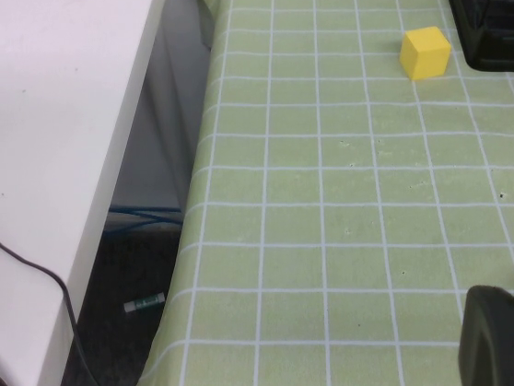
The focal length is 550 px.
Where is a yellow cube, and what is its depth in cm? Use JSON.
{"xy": [425, 55], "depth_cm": 56.2}
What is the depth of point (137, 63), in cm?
56.2
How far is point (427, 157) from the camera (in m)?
0.510
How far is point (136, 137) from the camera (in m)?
1.183
